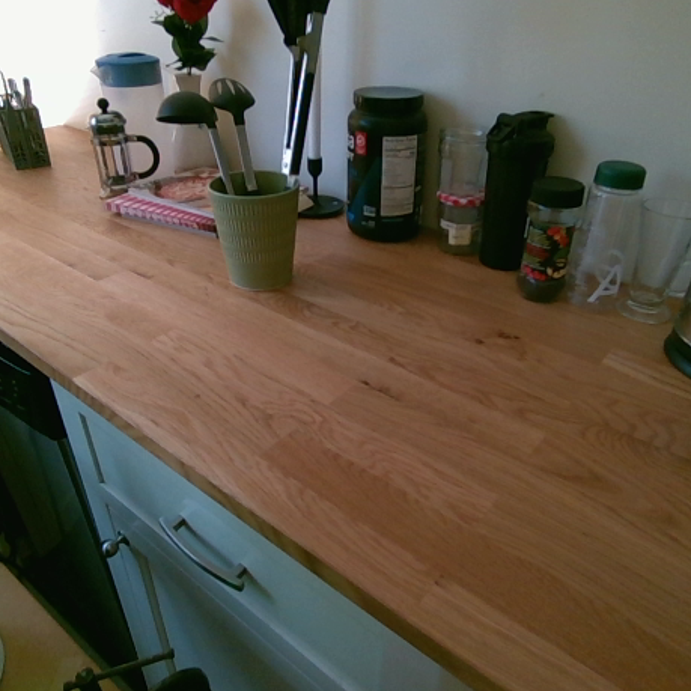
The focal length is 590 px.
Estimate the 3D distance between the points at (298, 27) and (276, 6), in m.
0.04
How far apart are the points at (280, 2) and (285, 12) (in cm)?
1.2
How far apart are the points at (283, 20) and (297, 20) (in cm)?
1.7
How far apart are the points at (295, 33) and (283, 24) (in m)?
0.02
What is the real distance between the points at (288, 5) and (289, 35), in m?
0.04
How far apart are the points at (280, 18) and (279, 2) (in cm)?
2.0
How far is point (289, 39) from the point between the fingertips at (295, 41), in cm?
1.1
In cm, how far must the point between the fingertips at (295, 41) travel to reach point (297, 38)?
1.2
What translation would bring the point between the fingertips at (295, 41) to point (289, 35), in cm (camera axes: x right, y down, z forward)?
-0.6, 0.0, -1.5
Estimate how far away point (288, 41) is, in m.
0.75
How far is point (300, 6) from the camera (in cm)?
72.3
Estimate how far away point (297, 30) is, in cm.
73.9
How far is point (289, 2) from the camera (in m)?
0.71
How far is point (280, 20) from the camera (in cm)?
73.4
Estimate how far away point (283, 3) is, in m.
0.71
